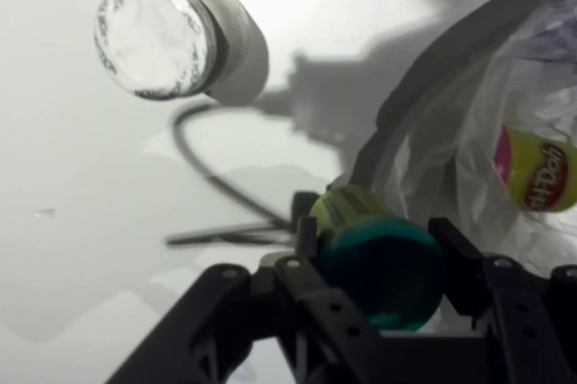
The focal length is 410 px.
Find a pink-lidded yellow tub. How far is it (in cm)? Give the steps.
Position in the image: (545, 170)
Edge pixels: (530, 211), (548, 139)
Size in pixels = √((548 - 530)² + (211 - 139)²) = 74 px
Physical size ≈ 3.7 cm
Distance = focal length · physical size / size in pixels = 410 · 3.7 / 74 = 20.5 cm
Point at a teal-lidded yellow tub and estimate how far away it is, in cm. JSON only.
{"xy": [381, 261], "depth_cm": 14.0}
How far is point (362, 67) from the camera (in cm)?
22.0
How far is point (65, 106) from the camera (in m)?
0.24
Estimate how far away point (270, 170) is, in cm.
24.6
